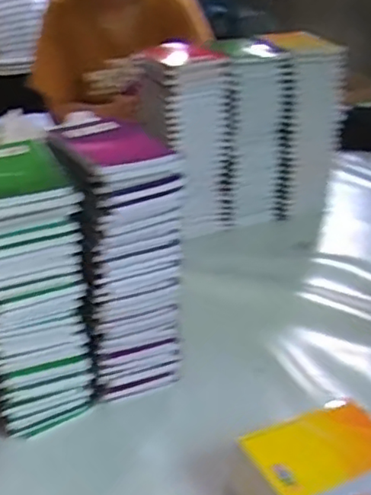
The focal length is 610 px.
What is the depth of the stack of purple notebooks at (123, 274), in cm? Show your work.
Opposite edges: (89, 112), (144, 393)
Physical size ~ 30.8 cm
Apparent size = sqrt((144 - 89)**2 + (393 - 112)**2) = 286 px
Distance from the camera = focal length * physical size / apparent size = 610 * 30.8 / 286 = 65.7 cm
